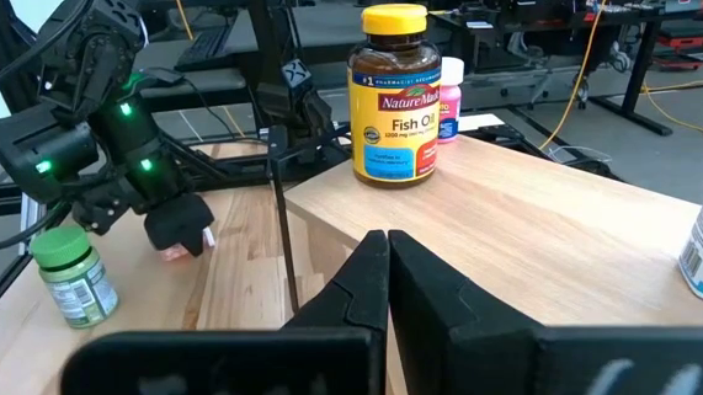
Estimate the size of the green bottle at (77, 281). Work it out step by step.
Physical span ≈ 10.5 cm
Opposite edges: (49, 229), (100, 321)
Span in the image = √((100 − 49)² + (321 − 229)²) = 105 px
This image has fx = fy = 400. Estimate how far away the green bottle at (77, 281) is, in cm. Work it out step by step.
Depth = focal length × physical span / span in the image = 400 × 10.5 / 105 = 40.0 cm
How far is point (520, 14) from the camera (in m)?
2.118
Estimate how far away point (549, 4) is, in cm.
211.8
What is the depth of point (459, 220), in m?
0.289
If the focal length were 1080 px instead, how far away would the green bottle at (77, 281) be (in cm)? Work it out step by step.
Depth = focal length × physical span / span in the image = 1080 × 10.5 / 105 = 108.0 cm
